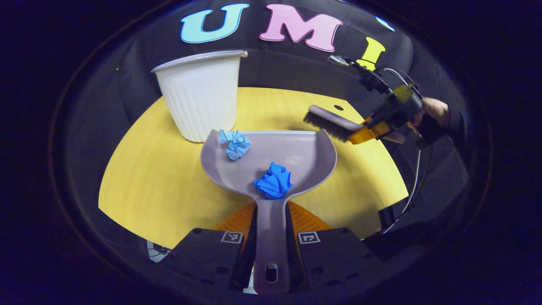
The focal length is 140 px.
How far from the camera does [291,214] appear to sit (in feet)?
0.340

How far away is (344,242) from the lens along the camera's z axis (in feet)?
0.179

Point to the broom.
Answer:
(332, 122)

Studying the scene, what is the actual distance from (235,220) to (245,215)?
0.011m

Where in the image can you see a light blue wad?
(234, 143)

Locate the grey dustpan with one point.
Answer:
(296,154)

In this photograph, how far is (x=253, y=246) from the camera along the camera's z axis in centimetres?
7.4

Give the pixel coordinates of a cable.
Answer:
(417,169)

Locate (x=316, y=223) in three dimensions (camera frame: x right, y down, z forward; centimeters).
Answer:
(3.5, 5.9, 8.7)

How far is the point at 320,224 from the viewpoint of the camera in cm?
8.5

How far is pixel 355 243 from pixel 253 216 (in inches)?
3.25

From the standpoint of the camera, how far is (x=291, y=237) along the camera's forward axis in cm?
7.6

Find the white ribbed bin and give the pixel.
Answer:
(202, 99)

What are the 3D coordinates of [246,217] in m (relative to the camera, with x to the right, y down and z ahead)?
(-0.020, 0.059, 0.099)

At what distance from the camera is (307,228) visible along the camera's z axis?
0.268ft

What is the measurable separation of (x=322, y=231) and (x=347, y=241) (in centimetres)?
2.0

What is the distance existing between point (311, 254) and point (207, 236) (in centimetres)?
6.3

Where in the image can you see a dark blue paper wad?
(274, 181)

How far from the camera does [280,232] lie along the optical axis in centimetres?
9.1

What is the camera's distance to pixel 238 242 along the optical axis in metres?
0.061
